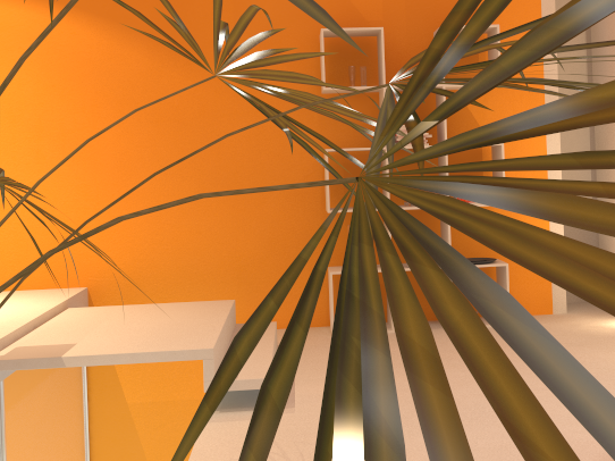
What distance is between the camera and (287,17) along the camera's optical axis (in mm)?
6876

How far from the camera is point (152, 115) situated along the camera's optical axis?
691 cm

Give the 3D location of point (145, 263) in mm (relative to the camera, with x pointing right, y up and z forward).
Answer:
(-1085, -220, 6972)

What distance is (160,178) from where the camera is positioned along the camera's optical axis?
694 centimetres

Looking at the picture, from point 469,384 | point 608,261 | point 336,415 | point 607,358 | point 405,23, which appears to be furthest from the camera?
point 405,23

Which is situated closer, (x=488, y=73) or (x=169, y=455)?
(x=488, y=73)

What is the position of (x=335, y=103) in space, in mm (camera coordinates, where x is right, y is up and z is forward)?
(74, 339, 2689)

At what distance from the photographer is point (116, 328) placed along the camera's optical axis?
543 centimetres

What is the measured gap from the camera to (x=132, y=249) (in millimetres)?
6963

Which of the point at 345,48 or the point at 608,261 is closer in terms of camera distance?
the point at 608,261

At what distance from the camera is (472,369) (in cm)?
70

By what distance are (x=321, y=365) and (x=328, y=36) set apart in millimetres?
2347

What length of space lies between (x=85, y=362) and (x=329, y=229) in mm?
2621

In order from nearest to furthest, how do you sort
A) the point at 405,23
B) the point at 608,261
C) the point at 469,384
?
the point at 608,261, the point at 469,384, the point at 405,23

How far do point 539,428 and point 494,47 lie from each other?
4.41ft

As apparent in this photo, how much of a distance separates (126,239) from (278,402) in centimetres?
627

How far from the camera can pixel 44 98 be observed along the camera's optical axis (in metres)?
6.89

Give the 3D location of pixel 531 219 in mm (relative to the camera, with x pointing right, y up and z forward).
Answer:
(1575, 72, 6988)

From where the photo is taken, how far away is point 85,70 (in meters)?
6.88

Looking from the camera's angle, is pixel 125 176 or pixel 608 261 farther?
pixel 125 176

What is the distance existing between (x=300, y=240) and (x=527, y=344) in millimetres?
6244

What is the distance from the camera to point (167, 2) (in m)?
2.54

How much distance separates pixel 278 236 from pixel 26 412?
2109 millimetres
